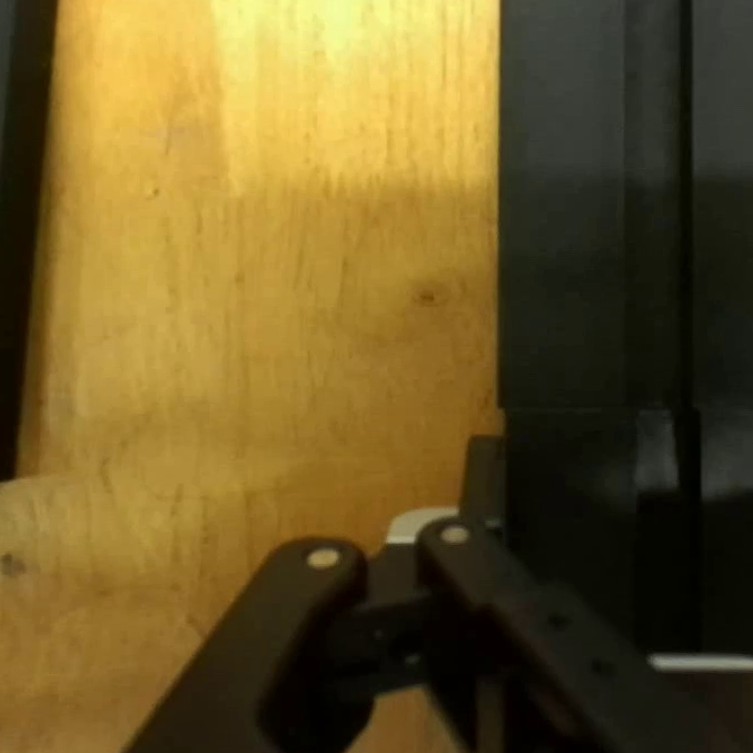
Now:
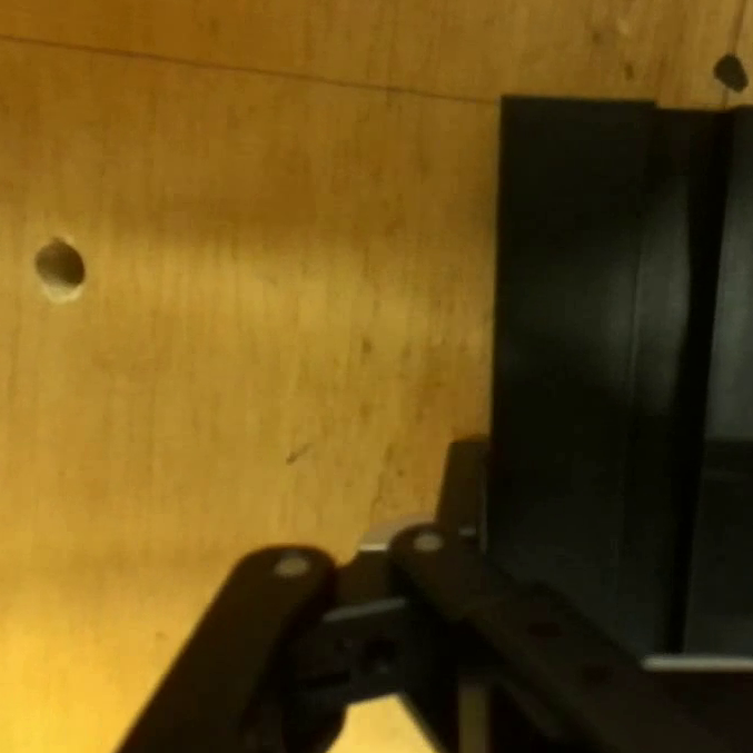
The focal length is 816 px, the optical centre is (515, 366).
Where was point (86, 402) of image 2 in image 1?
out of view
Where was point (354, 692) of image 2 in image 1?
on the gripper
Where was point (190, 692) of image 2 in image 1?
on the gripper
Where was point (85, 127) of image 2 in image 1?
out of view
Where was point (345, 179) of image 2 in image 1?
out of view
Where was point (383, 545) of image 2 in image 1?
on the gripper
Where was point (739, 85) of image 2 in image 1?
out of view
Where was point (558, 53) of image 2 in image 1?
out of view
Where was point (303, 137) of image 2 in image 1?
out of view
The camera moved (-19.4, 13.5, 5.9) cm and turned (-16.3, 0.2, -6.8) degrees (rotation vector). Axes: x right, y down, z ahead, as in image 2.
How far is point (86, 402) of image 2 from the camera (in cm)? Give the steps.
Match in image 1: out of view, so can't triangulate
Estimated depth: about 16.2 cm
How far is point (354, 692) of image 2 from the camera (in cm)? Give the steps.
Match in image 1: it moves with the camera, so can't triangulate
Estimated depth: about 11.4 cm
